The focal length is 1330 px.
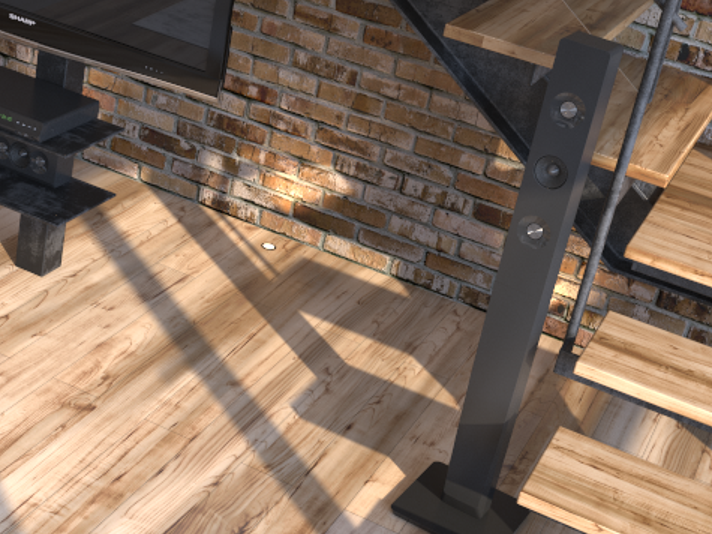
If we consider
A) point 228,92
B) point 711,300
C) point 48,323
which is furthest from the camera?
point 228,92

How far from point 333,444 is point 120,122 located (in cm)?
166

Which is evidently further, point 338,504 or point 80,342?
point 80,342

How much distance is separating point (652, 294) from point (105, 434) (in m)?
1.70

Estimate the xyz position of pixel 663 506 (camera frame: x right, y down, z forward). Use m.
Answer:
(0.63, 0.49, 2.81)

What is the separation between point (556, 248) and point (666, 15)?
540mm

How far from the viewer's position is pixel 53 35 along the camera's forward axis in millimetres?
3404

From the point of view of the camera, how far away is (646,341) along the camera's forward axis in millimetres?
3049

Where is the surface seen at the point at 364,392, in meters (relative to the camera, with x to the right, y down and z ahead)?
(0.02, 0.34, 3.68)

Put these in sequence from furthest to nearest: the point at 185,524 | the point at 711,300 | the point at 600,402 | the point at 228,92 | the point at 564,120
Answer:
the point at 228,92 > the point at 600,402 > the point at 711,300 > the point at 185,524 > the point at 564,120

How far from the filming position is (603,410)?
386cm

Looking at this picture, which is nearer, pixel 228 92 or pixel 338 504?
pixel 338 504

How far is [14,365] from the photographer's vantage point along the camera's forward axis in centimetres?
344

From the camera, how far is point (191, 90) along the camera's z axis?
3.30m

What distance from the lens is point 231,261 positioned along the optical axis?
4.22m

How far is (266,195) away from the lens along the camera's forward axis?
174 inches

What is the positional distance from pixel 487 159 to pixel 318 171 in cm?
58

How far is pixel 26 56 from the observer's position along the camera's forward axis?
4.62 metres

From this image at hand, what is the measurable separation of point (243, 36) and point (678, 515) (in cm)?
217

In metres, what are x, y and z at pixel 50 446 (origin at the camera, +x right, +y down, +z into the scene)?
(-0.73, 0.43, 3.17)

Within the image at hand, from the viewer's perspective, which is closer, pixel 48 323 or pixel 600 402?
pixel 48 323

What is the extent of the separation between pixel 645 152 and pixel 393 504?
101 centimetres

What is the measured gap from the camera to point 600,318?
162 inches
